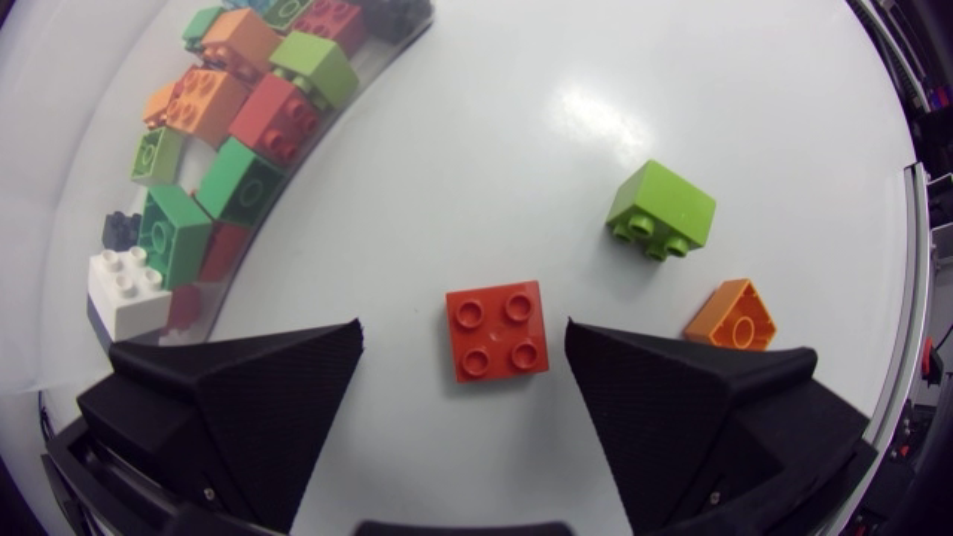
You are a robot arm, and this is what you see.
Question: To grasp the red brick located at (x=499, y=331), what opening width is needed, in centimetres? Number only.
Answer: 3.1

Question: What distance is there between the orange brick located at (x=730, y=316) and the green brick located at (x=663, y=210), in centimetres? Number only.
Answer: 6.0

